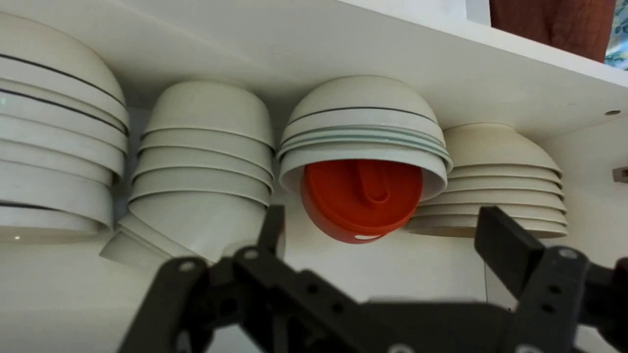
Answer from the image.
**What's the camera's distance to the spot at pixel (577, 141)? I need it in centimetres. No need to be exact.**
48

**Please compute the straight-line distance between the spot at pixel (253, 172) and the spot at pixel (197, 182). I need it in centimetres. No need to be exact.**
6

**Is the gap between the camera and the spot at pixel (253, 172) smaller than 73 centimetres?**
Yes.

